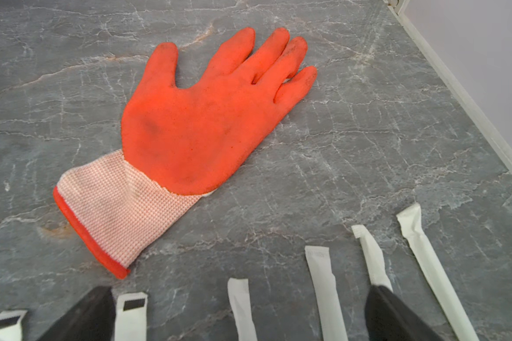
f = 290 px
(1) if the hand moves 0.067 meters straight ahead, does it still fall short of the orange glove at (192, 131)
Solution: yes
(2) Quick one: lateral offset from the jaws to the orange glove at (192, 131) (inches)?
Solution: 1.2 inches to the left
